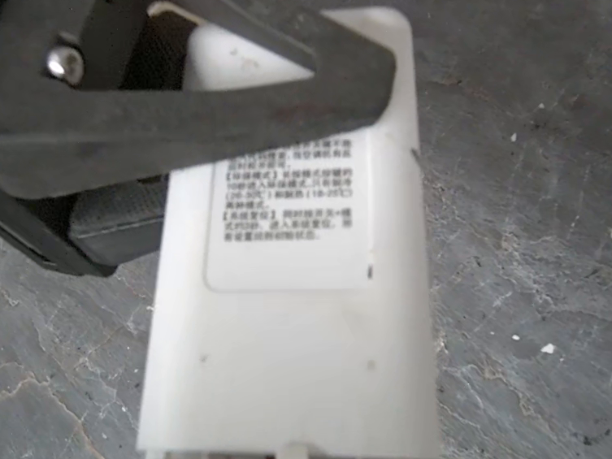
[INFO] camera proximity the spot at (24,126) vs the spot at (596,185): spot at (24,126)
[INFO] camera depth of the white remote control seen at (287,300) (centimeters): 9.9
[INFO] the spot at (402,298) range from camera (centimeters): 9.8
